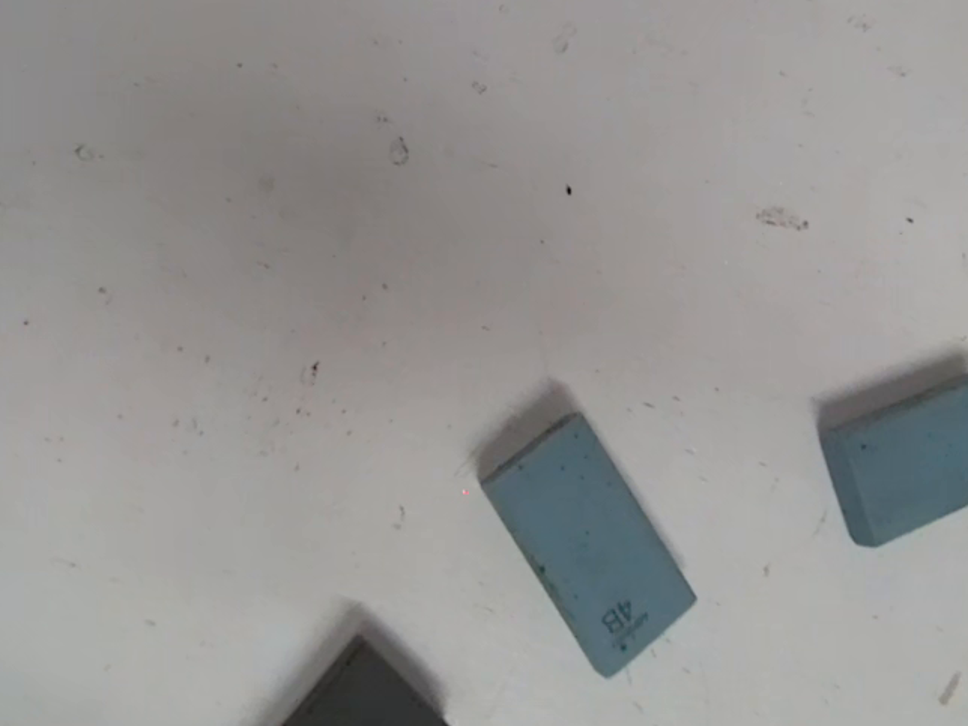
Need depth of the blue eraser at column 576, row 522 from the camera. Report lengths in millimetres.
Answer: Depth: 207 millimetres.
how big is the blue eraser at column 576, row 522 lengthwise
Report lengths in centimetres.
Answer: around 4.5 centimetres
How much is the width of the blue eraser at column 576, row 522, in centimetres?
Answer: I'd estimate 2.5 centimetres.
